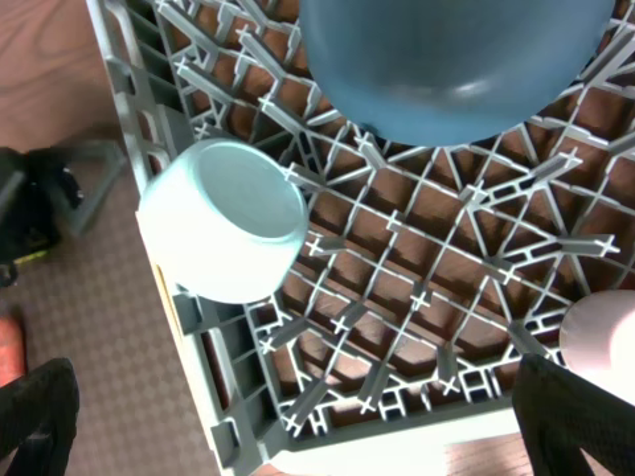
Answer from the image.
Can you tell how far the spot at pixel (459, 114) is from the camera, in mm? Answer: 263mm
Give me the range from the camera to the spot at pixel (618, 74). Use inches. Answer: 12.1in
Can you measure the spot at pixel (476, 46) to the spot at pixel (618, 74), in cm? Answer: 13.6cm
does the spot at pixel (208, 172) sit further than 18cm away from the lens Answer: yes
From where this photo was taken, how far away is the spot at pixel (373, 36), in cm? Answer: 26.4cm
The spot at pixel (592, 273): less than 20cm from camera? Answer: no
